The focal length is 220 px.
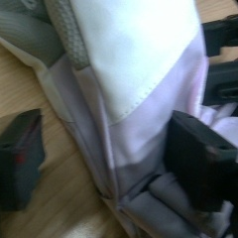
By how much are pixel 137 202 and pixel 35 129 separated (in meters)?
0.051

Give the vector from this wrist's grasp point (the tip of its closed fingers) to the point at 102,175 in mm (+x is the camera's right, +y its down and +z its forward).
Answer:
(2, 17, -20)

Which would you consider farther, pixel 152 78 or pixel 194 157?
pixel 152 78

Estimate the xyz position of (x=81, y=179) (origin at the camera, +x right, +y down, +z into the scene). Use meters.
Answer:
(-0.019, 0.031, 0.110)

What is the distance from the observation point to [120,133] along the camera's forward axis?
8.7cm

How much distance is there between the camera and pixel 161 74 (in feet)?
0.350

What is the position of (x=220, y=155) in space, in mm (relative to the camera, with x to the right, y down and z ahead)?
(31, 11, 73)

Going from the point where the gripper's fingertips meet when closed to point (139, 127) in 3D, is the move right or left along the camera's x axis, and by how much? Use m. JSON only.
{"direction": "right", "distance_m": 0.017}

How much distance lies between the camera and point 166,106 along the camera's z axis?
96 mm

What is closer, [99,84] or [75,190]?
[99,84]

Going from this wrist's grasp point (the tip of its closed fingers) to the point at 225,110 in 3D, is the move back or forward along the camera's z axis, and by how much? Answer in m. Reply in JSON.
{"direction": "forward", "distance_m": 0.023}

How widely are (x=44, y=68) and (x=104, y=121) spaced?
0.108 ft

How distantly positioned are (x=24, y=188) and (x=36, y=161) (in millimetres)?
14

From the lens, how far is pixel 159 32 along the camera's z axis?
10.2 cm

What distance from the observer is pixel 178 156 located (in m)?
0.091

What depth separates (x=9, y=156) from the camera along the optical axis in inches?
2.34

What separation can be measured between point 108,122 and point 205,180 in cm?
3.9

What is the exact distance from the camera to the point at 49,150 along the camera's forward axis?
0.345ft

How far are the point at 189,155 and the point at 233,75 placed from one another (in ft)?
0.159

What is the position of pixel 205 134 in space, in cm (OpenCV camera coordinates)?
(3.0, 0.6, 8.3)

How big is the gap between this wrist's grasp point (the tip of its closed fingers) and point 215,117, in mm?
66

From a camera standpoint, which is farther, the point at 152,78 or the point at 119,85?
the point at 152,78

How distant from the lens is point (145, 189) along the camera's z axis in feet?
0.311

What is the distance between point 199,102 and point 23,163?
0.084 m

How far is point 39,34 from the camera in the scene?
0.305 ft
